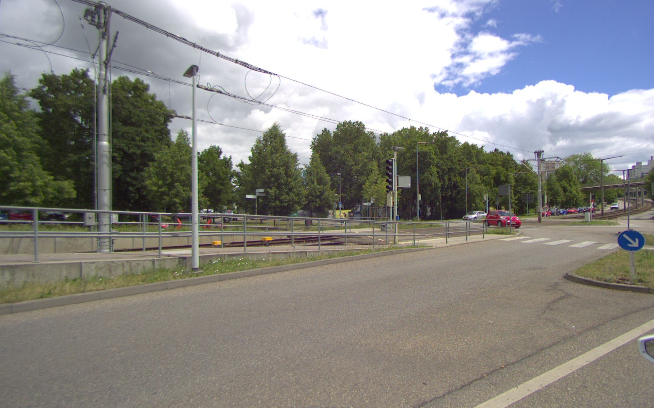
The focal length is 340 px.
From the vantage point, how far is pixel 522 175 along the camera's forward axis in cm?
6808

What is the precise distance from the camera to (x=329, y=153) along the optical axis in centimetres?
7741

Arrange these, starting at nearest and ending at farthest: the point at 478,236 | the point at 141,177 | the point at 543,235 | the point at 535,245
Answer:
the point at 535,245 < the point at 478,236 < the point at 543,235 < the point at 141,177

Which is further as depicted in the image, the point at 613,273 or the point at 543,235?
the point at 543,235

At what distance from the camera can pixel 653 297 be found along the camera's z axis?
576 cm

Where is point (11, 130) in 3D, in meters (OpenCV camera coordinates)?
(-17.48, -4.02, 18.42)

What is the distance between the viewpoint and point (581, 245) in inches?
532

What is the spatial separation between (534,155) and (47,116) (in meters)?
47.6

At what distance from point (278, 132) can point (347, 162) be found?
4102 cm

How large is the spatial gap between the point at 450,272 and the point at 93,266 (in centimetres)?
725

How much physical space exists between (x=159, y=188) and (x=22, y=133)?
26.1 ft

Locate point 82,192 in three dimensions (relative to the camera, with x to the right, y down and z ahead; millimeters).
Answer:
(-20100, -1123, 27319)

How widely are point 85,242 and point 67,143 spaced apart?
17.7 m

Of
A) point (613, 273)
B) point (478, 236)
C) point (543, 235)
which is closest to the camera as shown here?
point (613, 273)

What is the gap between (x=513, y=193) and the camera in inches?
2442

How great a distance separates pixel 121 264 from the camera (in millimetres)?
6437

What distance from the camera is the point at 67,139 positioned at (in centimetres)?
2734

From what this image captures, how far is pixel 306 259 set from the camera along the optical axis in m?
8.34

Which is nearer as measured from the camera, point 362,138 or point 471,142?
point 471,142

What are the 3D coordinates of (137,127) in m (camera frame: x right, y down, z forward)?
(-15.36, -6.08, 26.81)

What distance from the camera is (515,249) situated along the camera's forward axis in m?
12.1

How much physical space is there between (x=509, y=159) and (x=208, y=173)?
67699 mm
